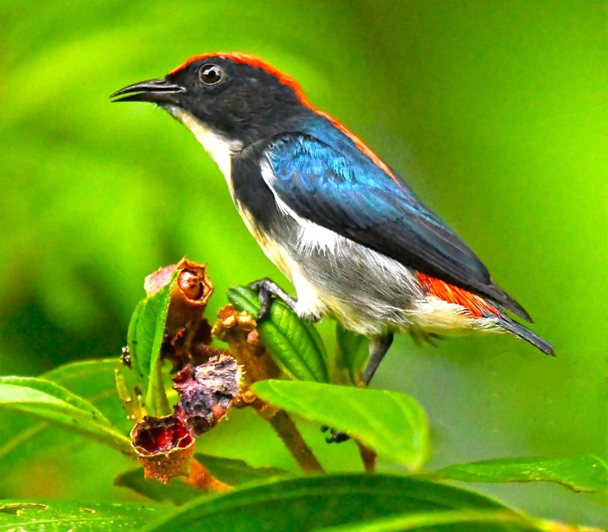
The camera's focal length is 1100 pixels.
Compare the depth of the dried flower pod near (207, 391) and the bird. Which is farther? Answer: the bird
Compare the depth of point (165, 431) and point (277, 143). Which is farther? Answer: point (277, 143)
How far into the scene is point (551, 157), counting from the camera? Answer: 9.1 inches
